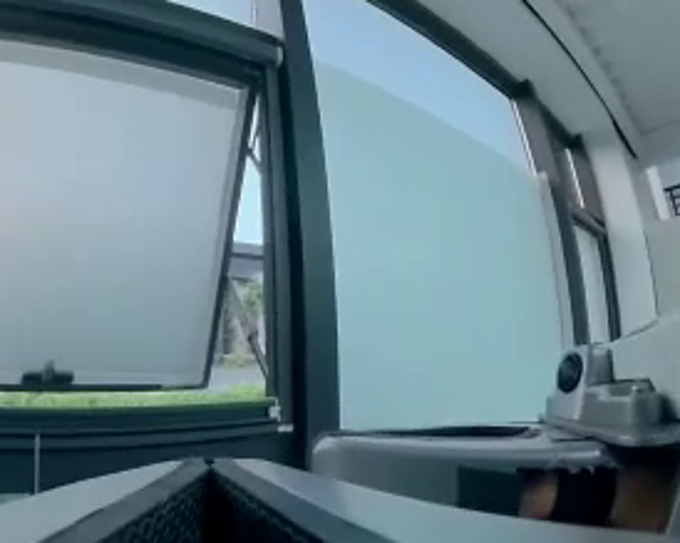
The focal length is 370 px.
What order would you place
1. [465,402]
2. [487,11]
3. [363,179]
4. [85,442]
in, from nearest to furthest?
[85,442] < [363,179] < [465,402] < [487,11]

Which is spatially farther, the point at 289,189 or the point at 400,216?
the point at 400,216

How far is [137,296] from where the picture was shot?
30.30 inches

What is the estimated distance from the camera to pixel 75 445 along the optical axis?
401mm

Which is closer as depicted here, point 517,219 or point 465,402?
point 465,402

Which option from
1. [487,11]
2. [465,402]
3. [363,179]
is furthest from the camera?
[487,11]

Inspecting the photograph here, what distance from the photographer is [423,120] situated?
1.32 meters

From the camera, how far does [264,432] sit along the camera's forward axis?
1.983 feet

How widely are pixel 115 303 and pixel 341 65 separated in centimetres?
93.4

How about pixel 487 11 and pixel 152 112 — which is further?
pixel 487 11

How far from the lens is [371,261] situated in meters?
0.97

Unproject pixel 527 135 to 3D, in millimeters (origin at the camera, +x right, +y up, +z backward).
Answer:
(1046, 718, -2048)

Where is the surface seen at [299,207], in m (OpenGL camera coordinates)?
(-0.074, 0.122, -0.713)

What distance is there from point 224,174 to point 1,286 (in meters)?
0.58

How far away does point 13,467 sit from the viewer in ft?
1.12

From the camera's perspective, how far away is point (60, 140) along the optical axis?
602mm

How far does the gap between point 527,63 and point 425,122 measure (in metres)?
1.14

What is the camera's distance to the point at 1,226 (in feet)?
1.79

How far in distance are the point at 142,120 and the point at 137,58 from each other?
137mm

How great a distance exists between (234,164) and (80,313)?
50.8 cm

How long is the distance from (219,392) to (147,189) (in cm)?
55.6

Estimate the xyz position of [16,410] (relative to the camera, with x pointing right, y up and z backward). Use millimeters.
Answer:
(-431, -203, -369)

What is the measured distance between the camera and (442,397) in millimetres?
1104
